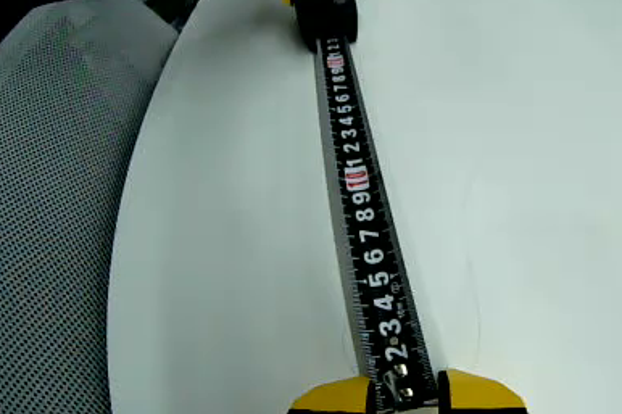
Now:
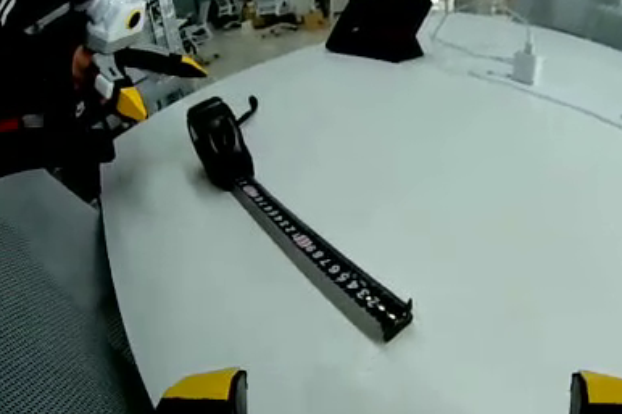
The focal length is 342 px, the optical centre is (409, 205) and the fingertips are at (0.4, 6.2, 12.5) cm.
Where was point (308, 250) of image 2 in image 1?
[348, 171]
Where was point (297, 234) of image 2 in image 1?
[351, 142]
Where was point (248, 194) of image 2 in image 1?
[329, 65]
